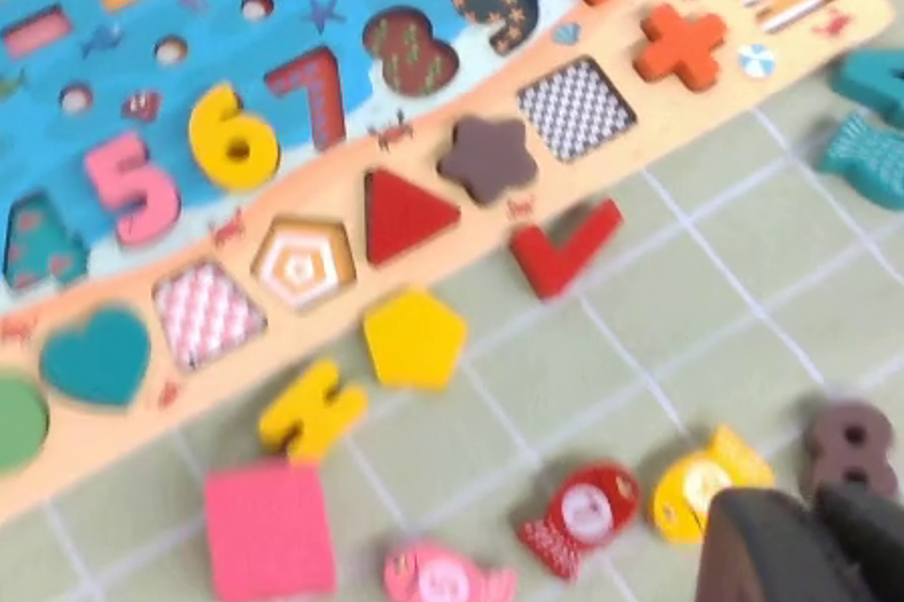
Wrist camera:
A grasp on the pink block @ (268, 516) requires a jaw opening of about 3.6 cm.
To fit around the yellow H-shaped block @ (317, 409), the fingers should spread 3.0 cm.
